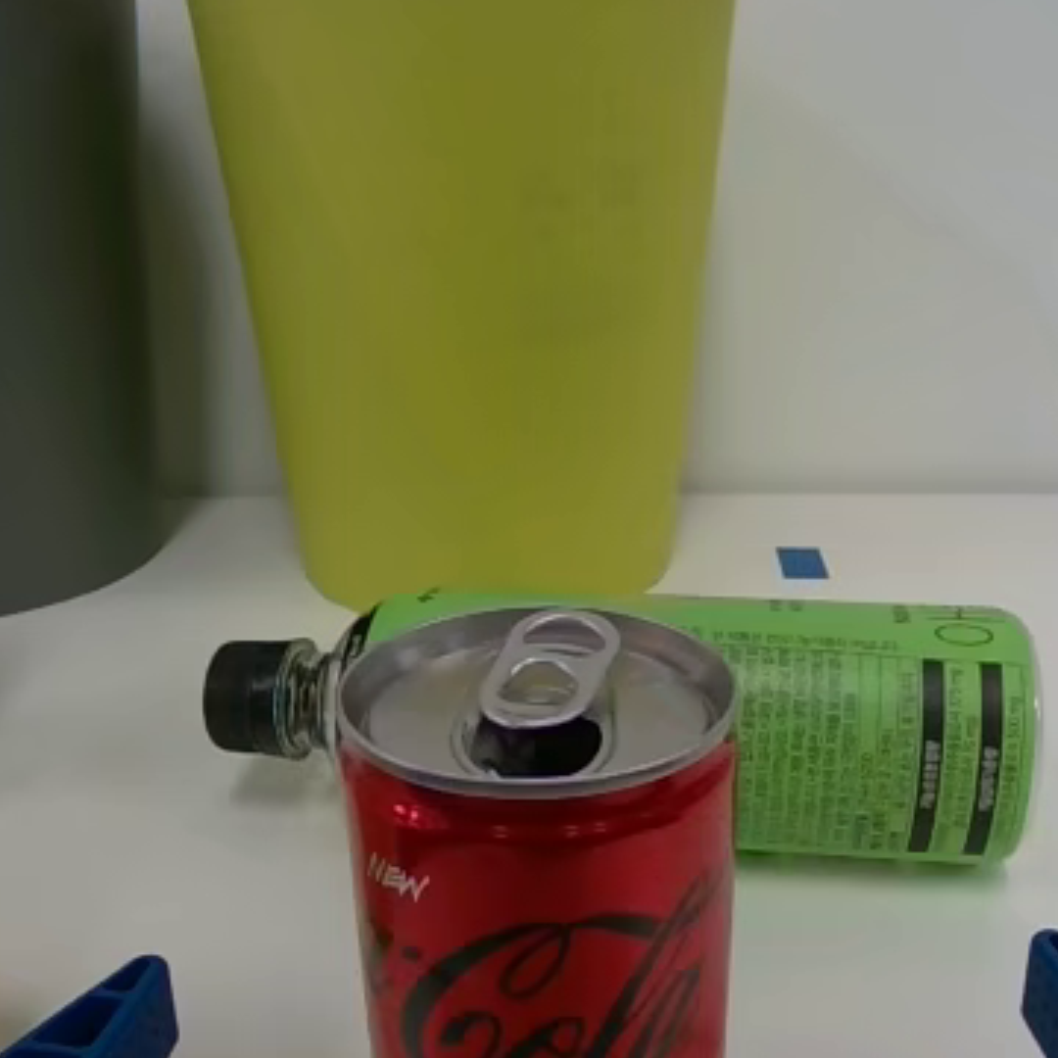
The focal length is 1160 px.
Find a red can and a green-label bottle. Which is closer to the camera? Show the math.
Red can: at (542, 980), depth ≈ 13.9 cm
Green-label bottle: at (783, 721), depth ≈ 26.5 cm
Comparison: 13.9 < 26.5
Answer: red can
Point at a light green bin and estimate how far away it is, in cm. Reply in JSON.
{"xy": [474, 245], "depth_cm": 36.8}
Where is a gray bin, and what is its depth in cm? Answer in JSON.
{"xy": [19, 257], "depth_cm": 40.4}
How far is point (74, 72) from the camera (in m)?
0.40
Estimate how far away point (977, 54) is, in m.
0.50
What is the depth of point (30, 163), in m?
0.40
